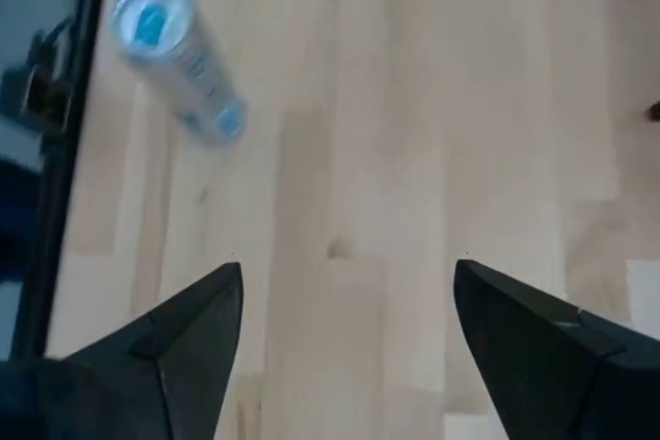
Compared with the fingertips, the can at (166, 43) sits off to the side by 94 mm to the left.
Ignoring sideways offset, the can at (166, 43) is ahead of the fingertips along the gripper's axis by 153 mm.
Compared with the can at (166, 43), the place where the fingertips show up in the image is lower.
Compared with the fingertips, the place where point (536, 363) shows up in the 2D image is lower.
